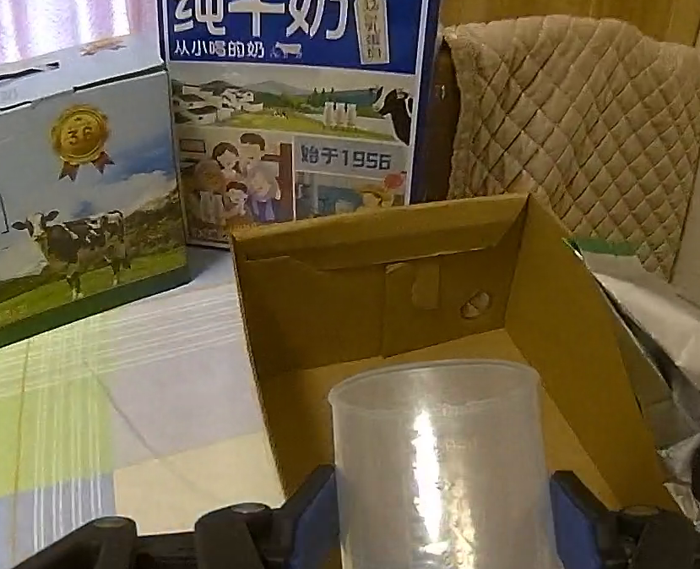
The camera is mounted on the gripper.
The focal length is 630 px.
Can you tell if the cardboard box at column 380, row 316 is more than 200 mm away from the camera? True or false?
True.
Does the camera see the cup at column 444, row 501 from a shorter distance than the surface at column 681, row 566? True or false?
False.
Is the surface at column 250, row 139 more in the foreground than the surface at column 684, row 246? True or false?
True.
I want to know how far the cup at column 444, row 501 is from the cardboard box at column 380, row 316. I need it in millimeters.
335 mm.
